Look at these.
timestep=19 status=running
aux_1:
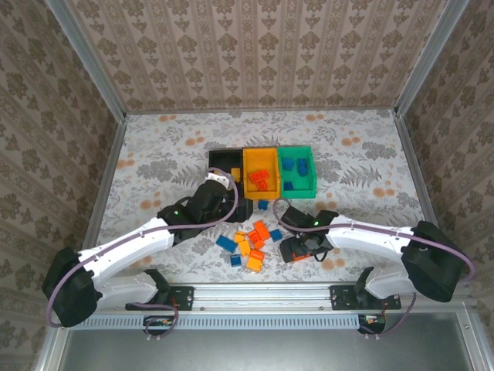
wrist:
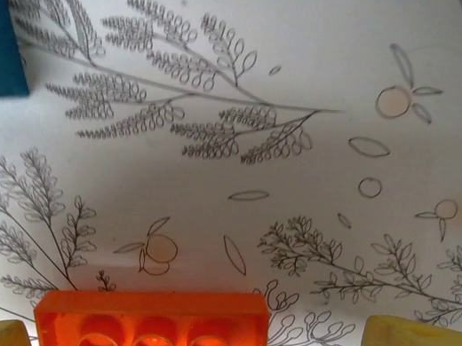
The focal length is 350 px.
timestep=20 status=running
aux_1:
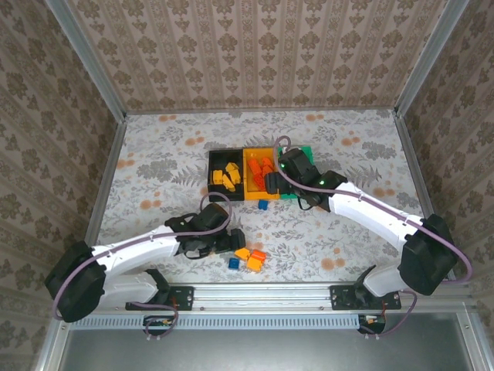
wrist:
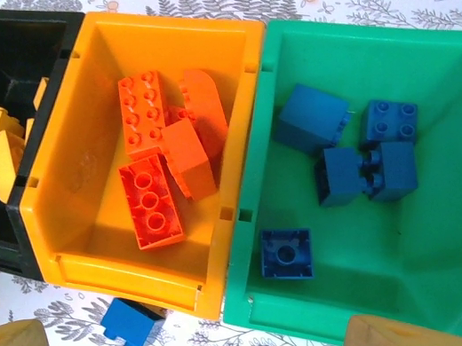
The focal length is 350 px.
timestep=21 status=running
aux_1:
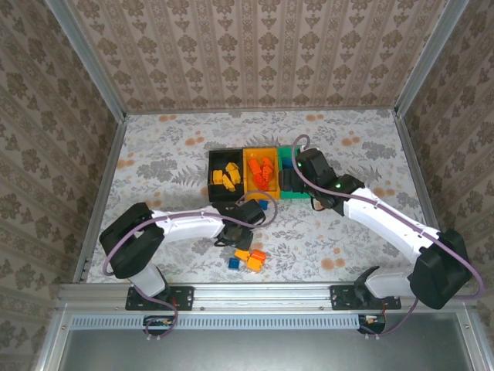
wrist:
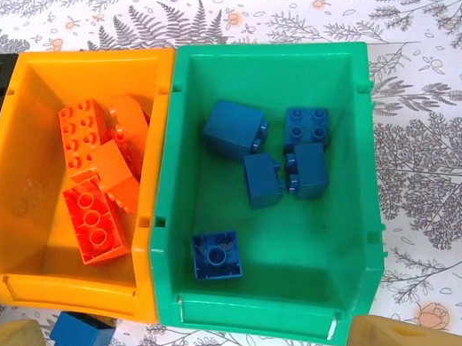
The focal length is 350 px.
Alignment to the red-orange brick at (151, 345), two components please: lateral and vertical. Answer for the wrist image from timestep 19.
1.3 cm to the left, then 1.1 cm down
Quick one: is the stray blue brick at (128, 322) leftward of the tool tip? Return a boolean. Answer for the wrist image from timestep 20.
true
